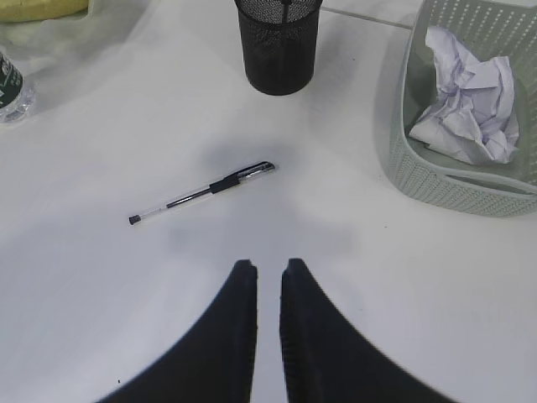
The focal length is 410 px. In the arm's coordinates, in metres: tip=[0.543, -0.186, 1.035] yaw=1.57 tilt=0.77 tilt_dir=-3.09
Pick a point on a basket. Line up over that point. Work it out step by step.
Basket: pixel (404, 159)
Going straight down, the gripper lands at: (277, 311)
Offset right in the image ≈ 0.109 m
Offset up in the image ≈ 0.115 m
Image right, in the arm's axes = (cos(yaw), sin(yaw)) = (cos(1.57), sin(1.57)) = (0.001, 1.000)
Image up, in the arm's axes = (-sin(yaw), cos(yaw)) = (-1.000, 0.001)
Move = offset right × image right + offset up × image up = 0.109 × (0.001, 1.000) + 0.115 × (-1.000, 0.001) = (-0.115, 0.109) m
New position = tip + move = (0.543, -0.186) + (-0.115, 0.109) = (0.428, -0.077) m
Distance to move = √((-0.115)² + 0.109²) = 0.158 m
Already lined up (within 0.02 m)? 0.158 ≥ 0.02, so no
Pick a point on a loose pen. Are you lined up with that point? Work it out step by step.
Loose pen: pixel (201, 192)
Going straight down, the gripper lands at: (277, 311)
Offset right in the image ≈ -0.072 m
Offset up in the image ≈ 0.115 m
Image right, in the arm's axes = (cos(yaw), sin(yaw)) = (cos(1.57), sin(1.57)) = (0.001, 1.000)
Image up, in the arm's axes = (-sin(yaw), cos(yaw)) = (-1.000, 0.001)
Move = offset right × image right + offset up × image up = -0.072 × (0.001, 1.000) + 0.115 × (-1.000, 0.001) = (-0.115, -0.072) m
New position = tip + move = (0.543, -0.186) + (-0.115, -0.072) = (0.428, -0.258) m
Distance to move = √((-0.115)² + (-0.072)²) = 0.136 m
Lined up (within 0.02 m)? 0.136 ≥ 0.02, so no
